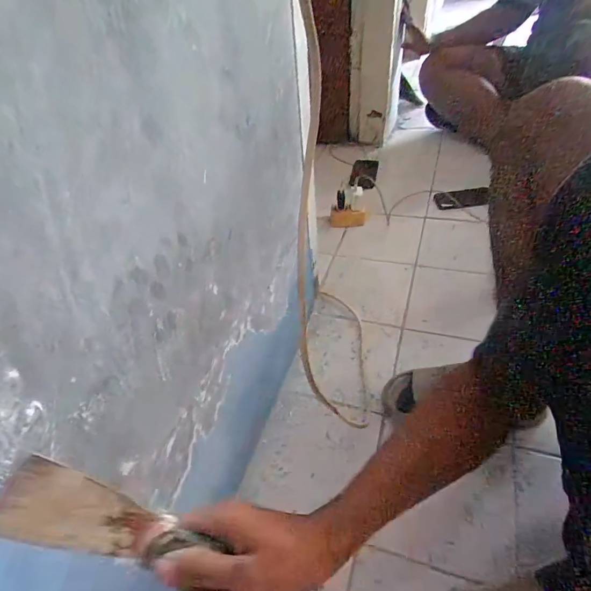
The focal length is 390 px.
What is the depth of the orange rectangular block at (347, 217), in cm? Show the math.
Edge pixels: (329, 217), (366, 219)
Actual size: about 9.8 cm
Apparent size = sqrt((366 - 329)^2 + (219 - 217)^2) = 37 px
Depth = focal length * actual size / apparent size = 390 * 9.8 / 37 = 103.3 cm
